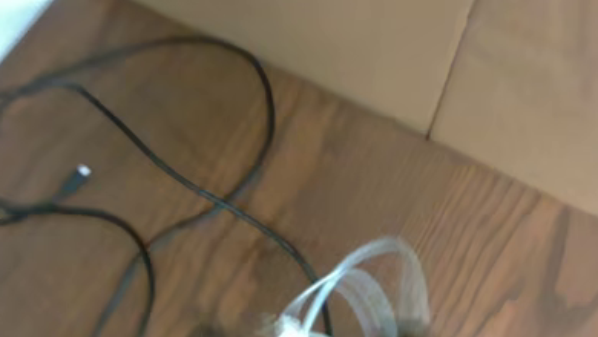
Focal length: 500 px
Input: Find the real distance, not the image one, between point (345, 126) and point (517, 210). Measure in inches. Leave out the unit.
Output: 6
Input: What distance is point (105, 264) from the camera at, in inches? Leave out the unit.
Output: 17
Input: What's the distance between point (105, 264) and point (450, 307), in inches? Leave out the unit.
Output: 11
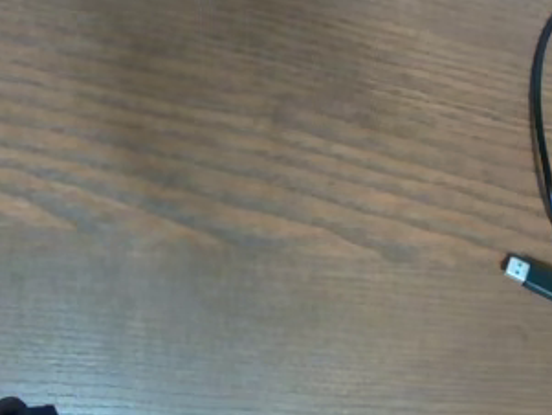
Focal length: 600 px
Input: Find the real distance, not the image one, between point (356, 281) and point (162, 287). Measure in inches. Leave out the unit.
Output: 4
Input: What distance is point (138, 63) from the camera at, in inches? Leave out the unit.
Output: 12
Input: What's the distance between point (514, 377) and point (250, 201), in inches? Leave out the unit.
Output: 7
